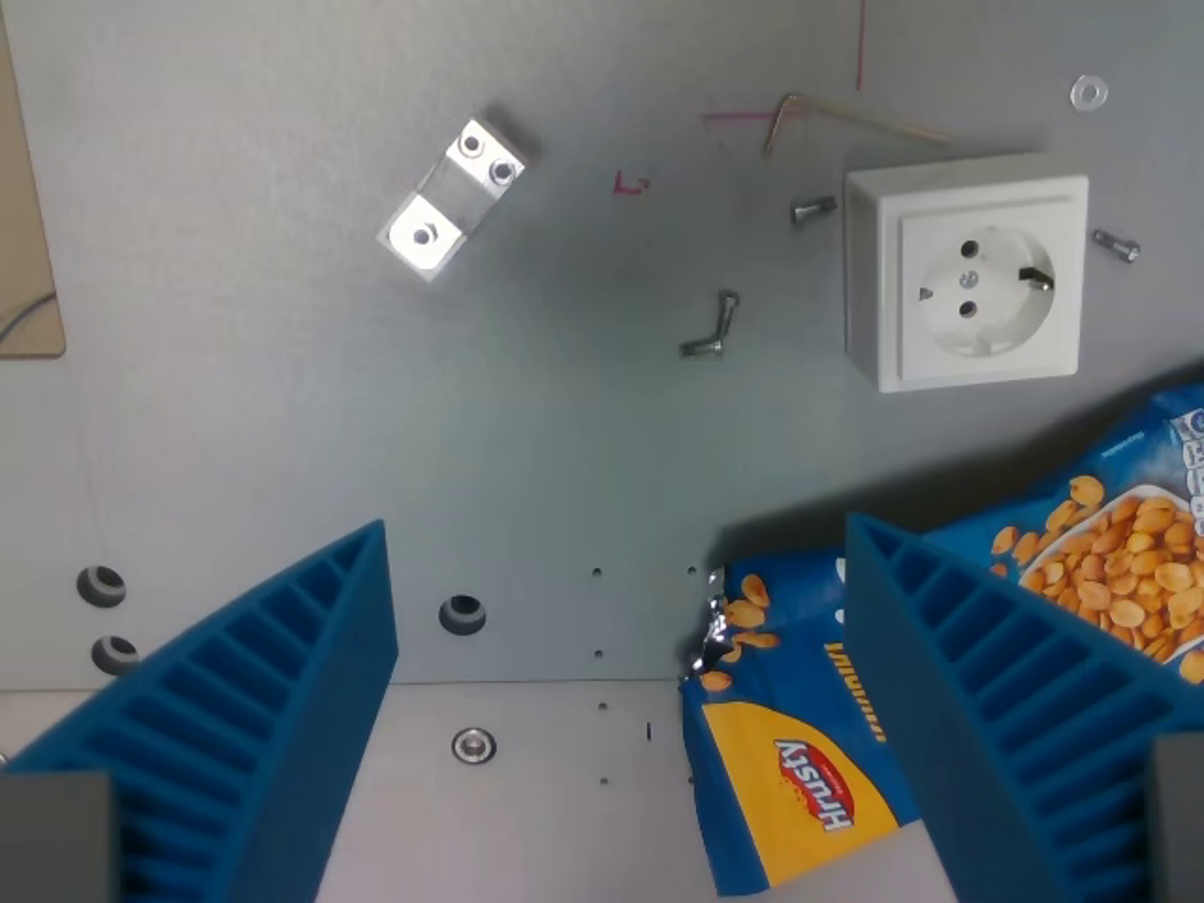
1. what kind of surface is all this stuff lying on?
grey metal-looking plates with holes
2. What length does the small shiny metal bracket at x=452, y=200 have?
5.4 centimetres
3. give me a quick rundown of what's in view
Looking down between two blue ribbed gripper fingers, there's a white power socket, a blue and yellow snack bag with peanuts printed on it, and a shiny metal bracket. A few small screws, a washer and a thin bent hex key are scattered around. Part of a flat brown piece shows at the left edge.
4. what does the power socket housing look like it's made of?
white plastic
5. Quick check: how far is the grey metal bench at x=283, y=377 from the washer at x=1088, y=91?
29.8 centimetres
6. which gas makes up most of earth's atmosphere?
nitrogen
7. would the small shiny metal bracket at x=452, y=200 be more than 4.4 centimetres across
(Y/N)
N
